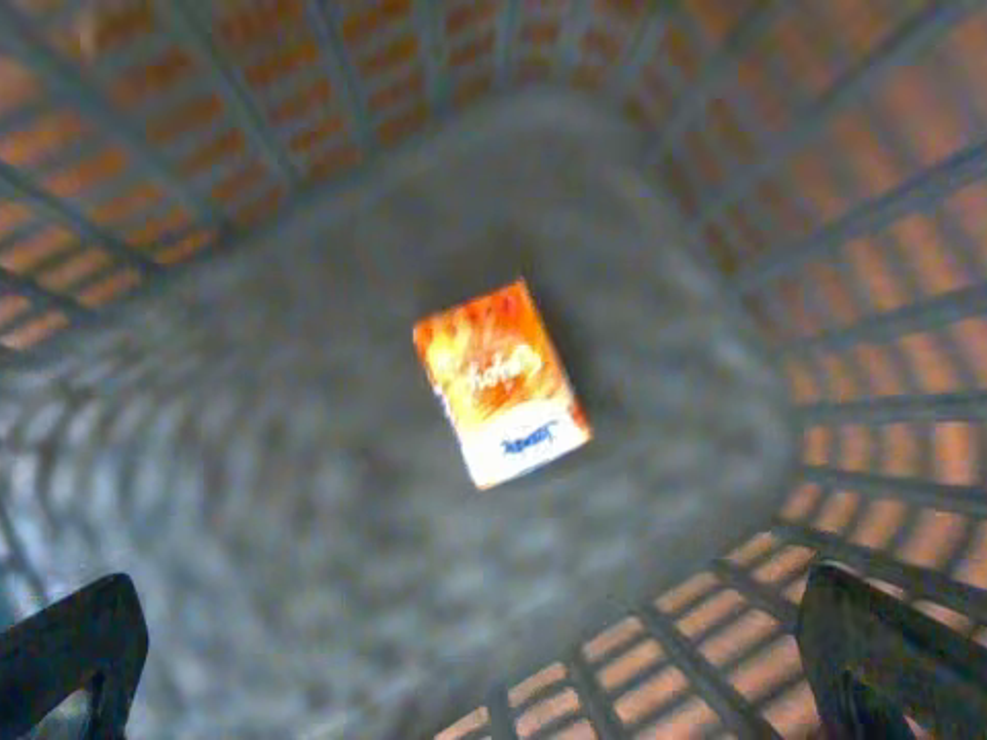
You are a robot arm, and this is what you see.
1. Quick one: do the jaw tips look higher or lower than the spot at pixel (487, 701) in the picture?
The jaw tips are higher in the picture.
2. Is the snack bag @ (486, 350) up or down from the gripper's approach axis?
Shift down.
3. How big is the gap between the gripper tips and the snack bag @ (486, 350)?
I'd put it at 187 millimetres.
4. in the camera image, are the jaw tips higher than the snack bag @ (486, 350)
No.
